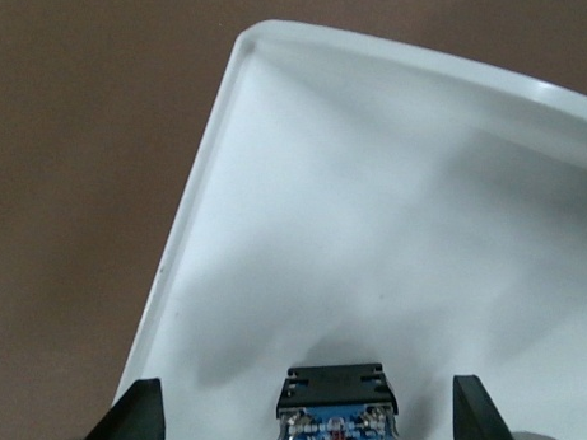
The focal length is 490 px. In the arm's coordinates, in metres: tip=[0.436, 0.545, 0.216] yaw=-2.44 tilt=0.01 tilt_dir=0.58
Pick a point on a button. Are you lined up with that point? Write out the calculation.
Button: at (334, 434)
Where the gripper would land: (308, 384)
Offset right in the picture ≈ 0.008 m
Offset up in the picture ≈ -0.009 m
Picture right, in the arm's axes = (cos(yaw), sin(yaw)) = (cos(-2.44), sin(-2.44)) = (-0.764, -0.645)
Picture up, in the arm's axes = (-sin(yaw), cos(yaw)) = (0.645, -0.764)
Move = offset right × picture right + offset up × picture up = 0.008 × (-0.764, -0.645) + (-0.009) × (0.645, -0.764) = (-0.012, 0.002) m
New position = tip + move = (0.436, 0.545) + (-0.012, 0.002) = (0.424, 0.547) m
Length of the move = √((-0.012)² + 0.002²) = 0.012 m
Lined up (within 0.02 m)? 0.012 < 0.02, so yes
